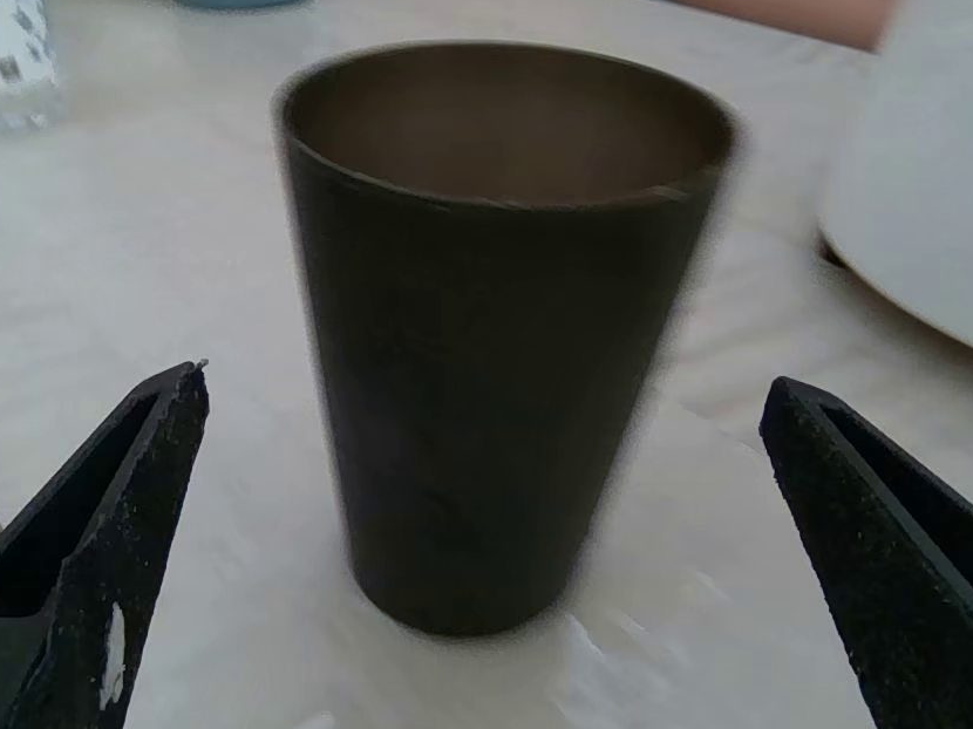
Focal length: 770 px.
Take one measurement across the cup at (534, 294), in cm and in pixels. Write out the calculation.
Actual size: about 12.2 cm
Opposite edges: (492, 43), (579, 564)
Size in the image = sqrt((579 - 492)^2 + (564 - 43)^2) = 528 px
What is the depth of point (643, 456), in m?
0.245
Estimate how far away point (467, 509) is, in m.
0.163
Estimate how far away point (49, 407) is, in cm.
26.1
